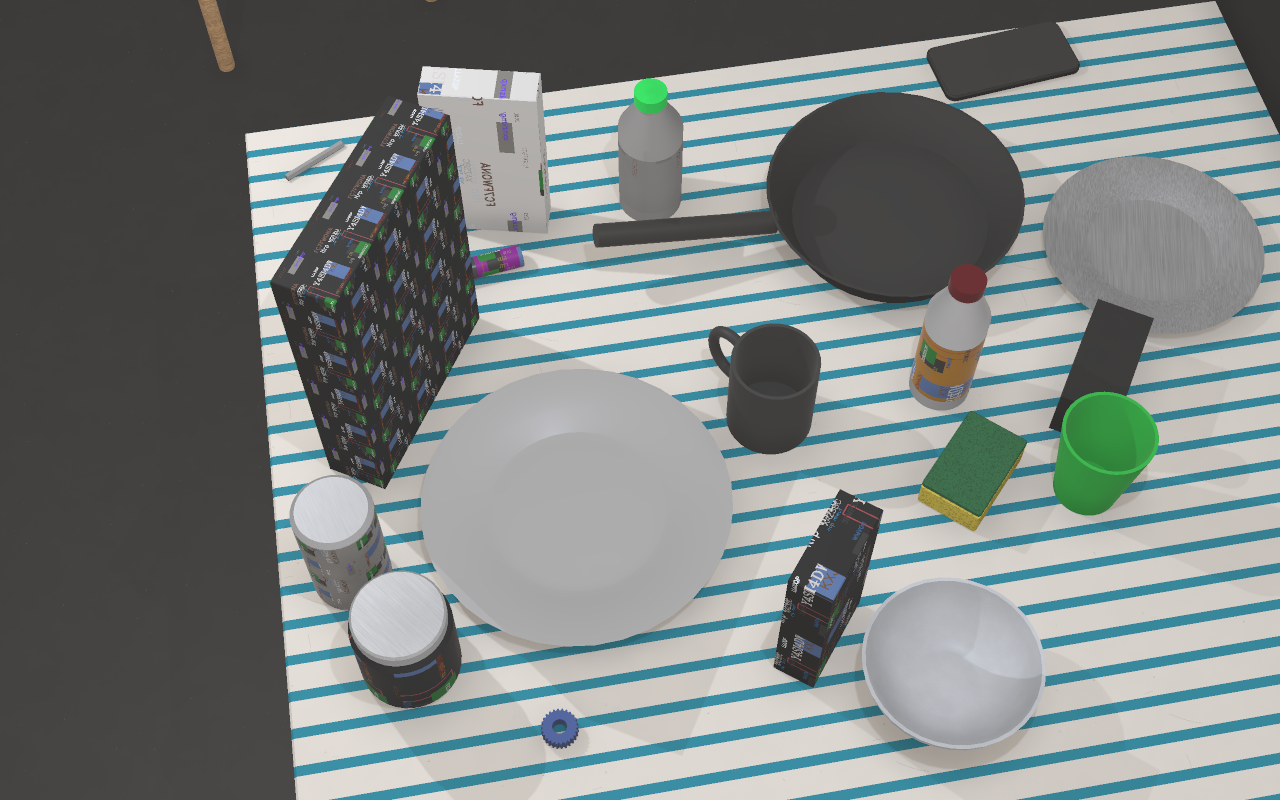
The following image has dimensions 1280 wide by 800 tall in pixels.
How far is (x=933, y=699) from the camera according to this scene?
4.516 ft

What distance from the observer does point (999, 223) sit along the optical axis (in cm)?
160.4

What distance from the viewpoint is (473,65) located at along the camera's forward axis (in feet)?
9.70

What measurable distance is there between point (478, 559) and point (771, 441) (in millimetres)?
271

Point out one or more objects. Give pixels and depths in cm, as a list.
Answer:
- box (381, 291): 131.6 cm
- cup (1104, 445): 146.7 cm

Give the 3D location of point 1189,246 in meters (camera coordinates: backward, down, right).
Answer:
(-1.608, -0.144, 0.516)

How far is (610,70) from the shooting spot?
2.95 m

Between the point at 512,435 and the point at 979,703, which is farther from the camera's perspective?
the point at 512,435

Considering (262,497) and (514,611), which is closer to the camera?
(514,611)

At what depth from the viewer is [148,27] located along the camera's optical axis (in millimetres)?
3004

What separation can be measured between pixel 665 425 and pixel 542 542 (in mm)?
152

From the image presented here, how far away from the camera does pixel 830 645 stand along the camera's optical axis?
1362mm

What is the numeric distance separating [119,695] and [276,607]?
0.793ft

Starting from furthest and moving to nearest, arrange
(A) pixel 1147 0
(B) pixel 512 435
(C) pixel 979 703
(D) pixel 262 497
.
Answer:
1. (A) pixel 1147 0
2. (D) pixel 262 497
3. (B) pixel 512 435
4. (C) pixel 979 703

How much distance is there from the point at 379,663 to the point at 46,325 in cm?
159.0

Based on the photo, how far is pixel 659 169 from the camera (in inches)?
61.44

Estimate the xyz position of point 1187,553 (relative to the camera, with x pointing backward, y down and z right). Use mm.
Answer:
(-1448, 130, 463)

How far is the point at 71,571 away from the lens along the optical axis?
2.46 m
